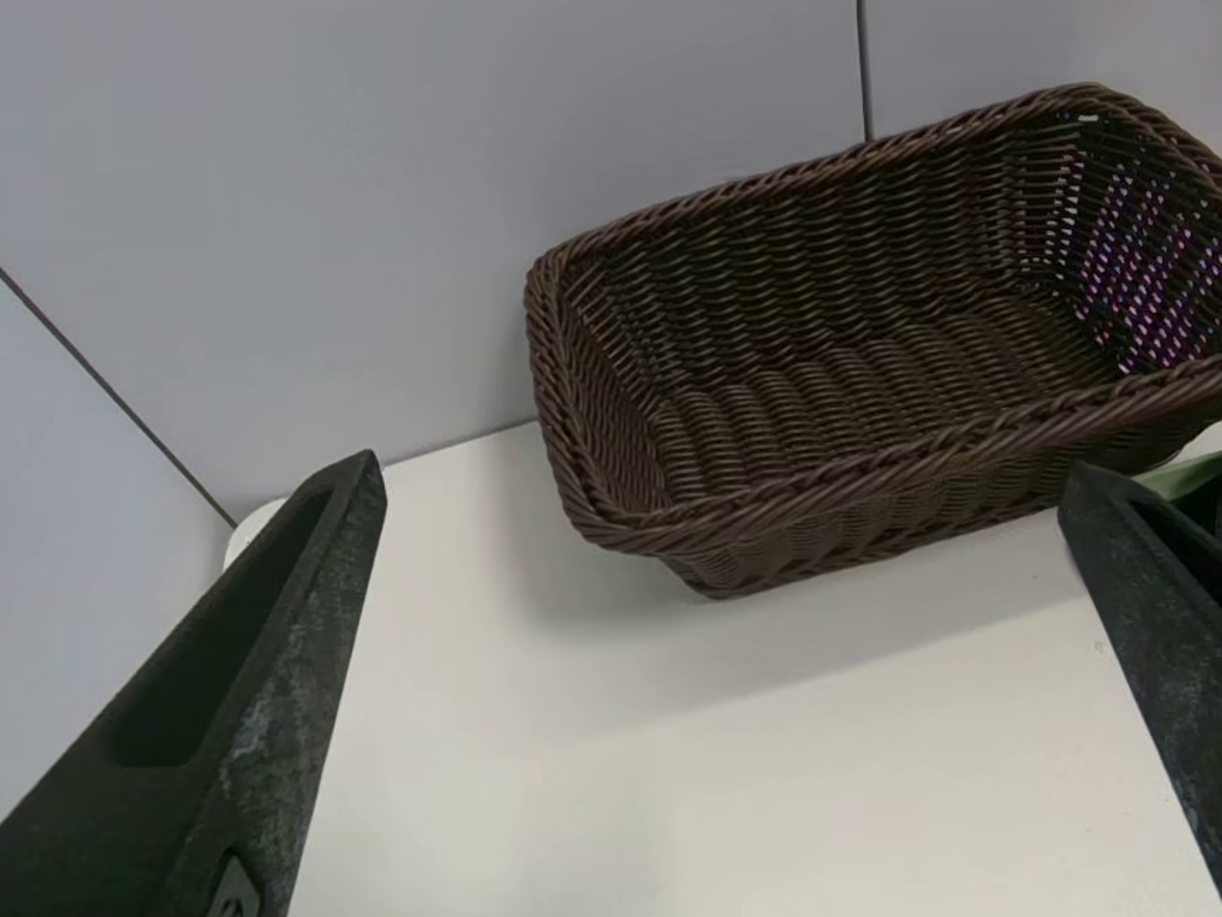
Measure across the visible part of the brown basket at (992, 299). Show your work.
Actual span ≈ 18.8 cm
Edges: (879, 142), (991, 522)
Span in pixels = √((991 − 879)² + (522 − 142)²) = 396 px
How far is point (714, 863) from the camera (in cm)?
34.7
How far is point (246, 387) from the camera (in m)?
0.484
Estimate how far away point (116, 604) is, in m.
0.431
